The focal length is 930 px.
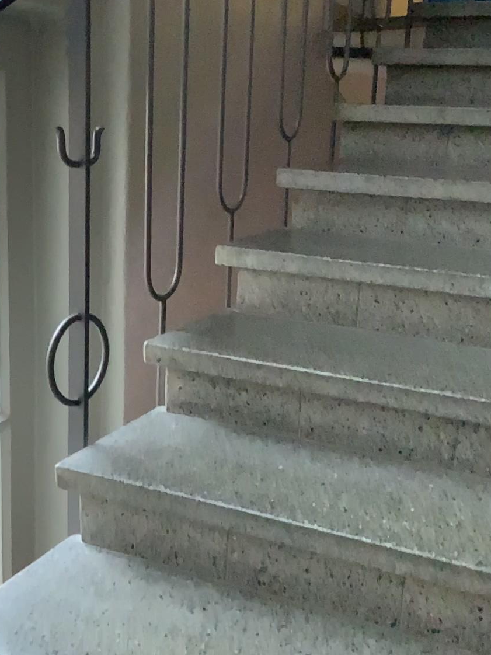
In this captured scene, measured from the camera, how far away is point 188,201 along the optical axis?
2.57 metres

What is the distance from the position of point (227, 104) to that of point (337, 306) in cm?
59

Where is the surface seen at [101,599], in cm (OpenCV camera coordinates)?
(-24, 45, 156)

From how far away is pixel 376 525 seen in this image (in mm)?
1511

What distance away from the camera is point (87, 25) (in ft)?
7.31

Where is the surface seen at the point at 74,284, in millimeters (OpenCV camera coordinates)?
(-431, -109, 2348)

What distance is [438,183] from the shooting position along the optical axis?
226 centimetres

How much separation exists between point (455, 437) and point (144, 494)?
1.89 feet

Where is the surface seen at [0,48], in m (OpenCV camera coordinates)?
(-0.59, -0.67, 2.21)

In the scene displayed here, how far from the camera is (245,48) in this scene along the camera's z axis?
2243mm

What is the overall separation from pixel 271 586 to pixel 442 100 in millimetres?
1654

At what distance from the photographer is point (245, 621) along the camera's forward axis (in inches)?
59.9

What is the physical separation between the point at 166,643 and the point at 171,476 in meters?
0.33

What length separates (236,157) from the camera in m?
2.32

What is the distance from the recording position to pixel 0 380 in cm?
164

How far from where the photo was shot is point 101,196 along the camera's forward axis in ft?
7.63
